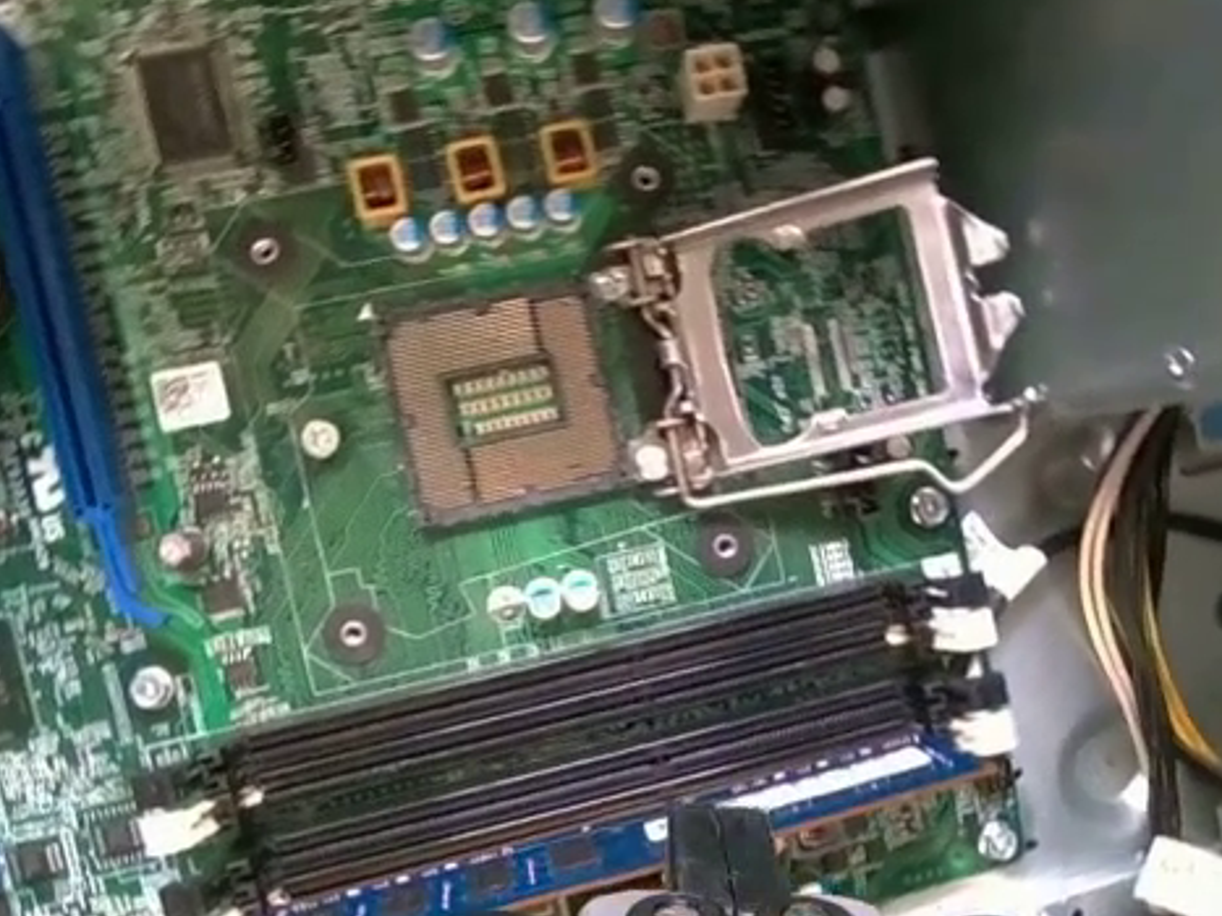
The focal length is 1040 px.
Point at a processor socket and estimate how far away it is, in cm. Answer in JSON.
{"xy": [493, 404], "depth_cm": 20.2}
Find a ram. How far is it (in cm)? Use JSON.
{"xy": [566, 859], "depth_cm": 18.7}
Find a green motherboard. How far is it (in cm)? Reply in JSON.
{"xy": [331, 587], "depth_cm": 20.0}
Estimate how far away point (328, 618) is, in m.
0.200
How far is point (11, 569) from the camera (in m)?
0.193
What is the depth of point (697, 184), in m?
0.206
